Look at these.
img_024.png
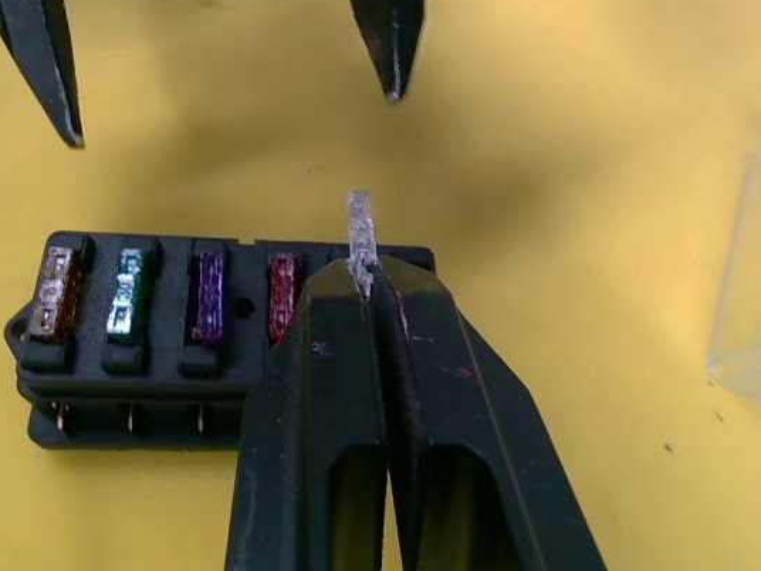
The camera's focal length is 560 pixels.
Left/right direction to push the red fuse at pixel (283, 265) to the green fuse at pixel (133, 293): left.
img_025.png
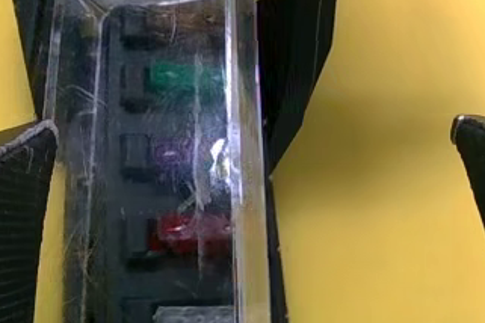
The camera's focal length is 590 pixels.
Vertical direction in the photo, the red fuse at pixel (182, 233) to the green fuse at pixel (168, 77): up.
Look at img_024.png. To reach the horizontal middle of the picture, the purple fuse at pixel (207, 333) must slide right.
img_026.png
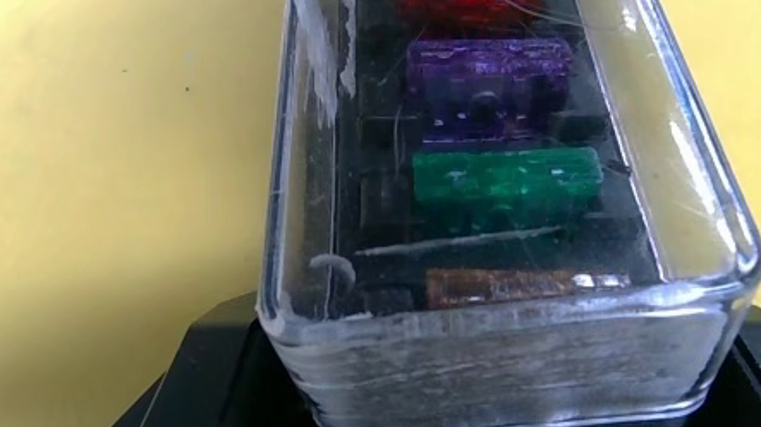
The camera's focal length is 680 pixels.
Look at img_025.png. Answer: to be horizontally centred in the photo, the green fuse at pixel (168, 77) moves right.
